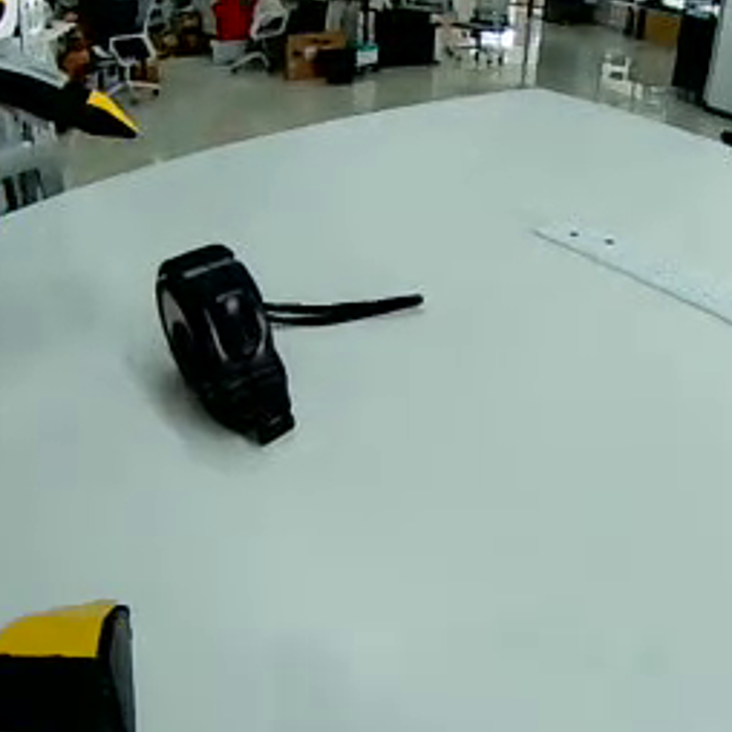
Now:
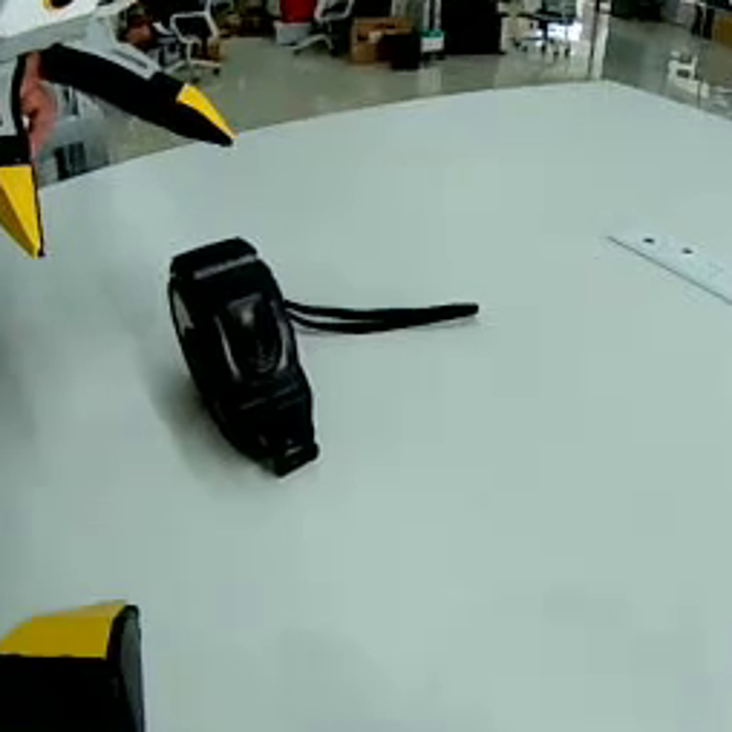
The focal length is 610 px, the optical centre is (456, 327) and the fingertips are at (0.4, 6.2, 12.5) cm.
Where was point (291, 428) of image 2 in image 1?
[271, 403]
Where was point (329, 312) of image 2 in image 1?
[288, 308]
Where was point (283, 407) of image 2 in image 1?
[263, 385]
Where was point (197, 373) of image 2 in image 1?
[183, 362]
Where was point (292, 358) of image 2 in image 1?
[268, 343]
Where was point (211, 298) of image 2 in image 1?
[200, 293]
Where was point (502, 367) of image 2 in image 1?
[450, 351]
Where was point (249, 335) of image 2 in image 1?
[234, 323]
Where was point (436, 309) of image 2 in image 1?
[384, 302]
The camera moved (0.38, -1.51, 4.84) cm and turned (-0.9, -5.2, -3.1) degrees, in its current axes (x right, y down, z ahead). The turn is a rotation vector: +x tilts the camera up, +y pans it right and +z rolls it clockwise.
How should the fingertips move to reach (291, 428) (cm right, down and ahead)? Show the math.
In image 1: (271, 403)
Lens distortion: small
With the camera's turn undone = (271, 403) rotated by (0.9, 5.2, 3.1) degrees = (327, 383)
Shift in y = 383 - 428 = -45 px
Pixels from centre = 383 - 327 = 56 px
Depth = (focal length * move down - pixels from centre * move ahead) / shift = (610 * (-1.51) - 56 * 4.84) / (-45) = (-921.1 - 271.04) / (-45) = -1192.14 / (-45) = 26.5 cm
Right of the camera ≈ -7.4 cm
Down from the camera ≈ 4.6 cm
From the fingertips = (right, down, depth) - fingertips = (-7.4, 4.6, 26.5) - (0.4, 6.2, 12.5) = (-7.8, -1.6, 14.0) cm
Between the fingers? no
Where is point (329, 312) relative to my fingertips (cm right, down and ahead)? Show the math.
In image 1: (288, 308)
Lens distortion: too large to triangulate
Depth by eye ≈ 36.5 cm
Right of the camera = (x - centre x) * depth / focal length = (329 - 456) * 36.5 / 610 = -7.6 cm
Down from the camera = (y - centre y) * depth / focal length = (312 - 327) * 36.5 / 610 = -0.9 cm
From the fingertips = (right, down, depth) - fingertips = (-7.6, -0.9, 36.5) - (0.4, 6.2, 12.5) = (-8.0, -7.1, 24.0) cm
Between the fingers? no
